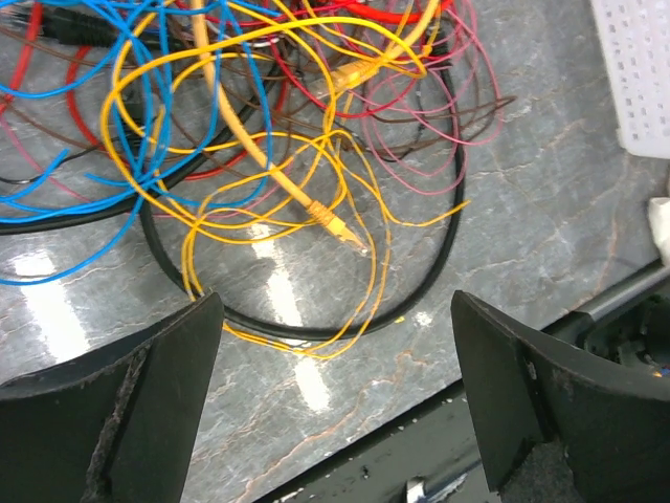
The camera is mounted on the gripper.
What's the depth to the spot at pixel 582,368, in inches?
about 3.1 inches
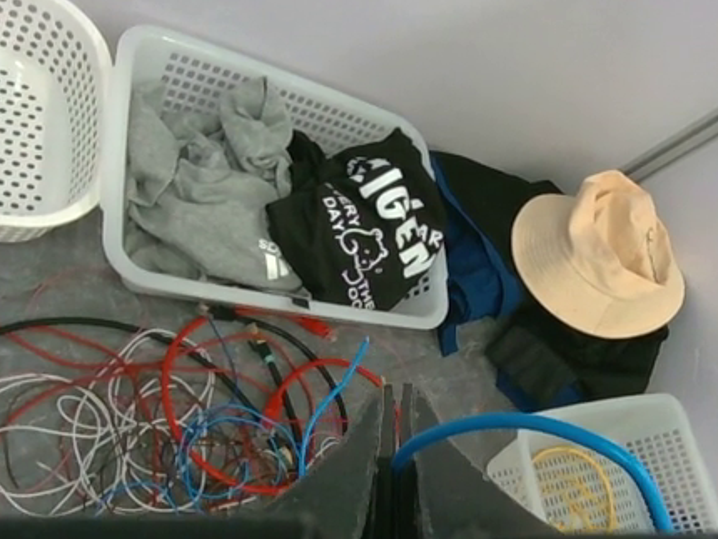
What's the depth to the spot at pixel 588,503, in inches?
about 32.8 inches
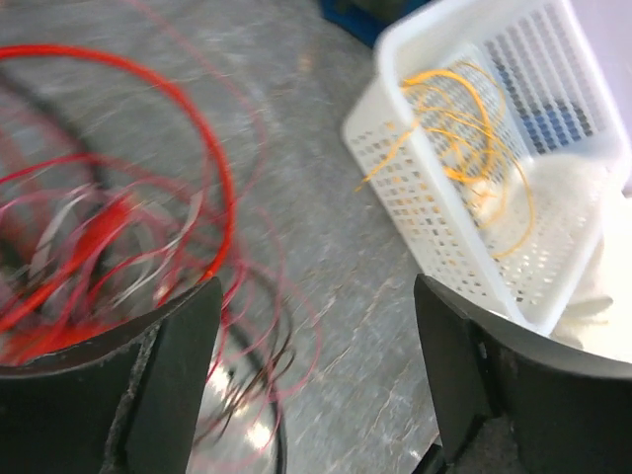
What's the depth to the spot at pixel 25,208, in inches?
about 8.5 inches
